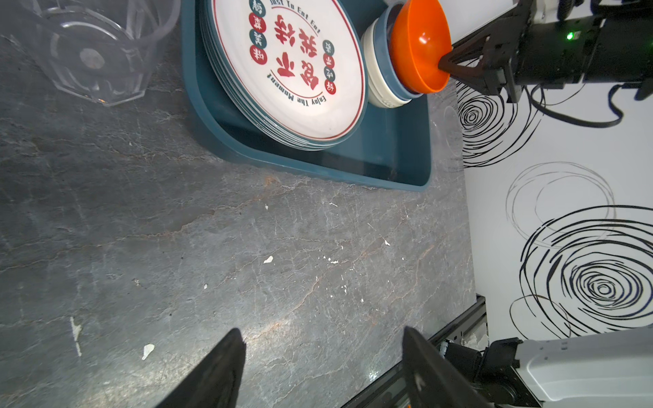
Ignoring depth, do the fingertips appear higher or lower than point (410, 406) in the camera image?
Higher.
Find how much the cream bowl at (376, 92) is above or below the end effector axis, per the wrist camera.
Up: 79 mm.
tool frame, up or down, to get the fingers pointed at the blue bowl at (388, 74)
Up.
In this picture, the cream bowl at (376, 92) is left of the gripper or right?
Right.
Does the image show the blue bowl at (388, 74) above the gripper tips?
Yes.
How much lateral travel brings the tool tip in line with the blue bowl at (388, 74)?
Right: 89 mm.
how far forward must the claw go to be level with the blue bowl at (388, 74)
282 mm.
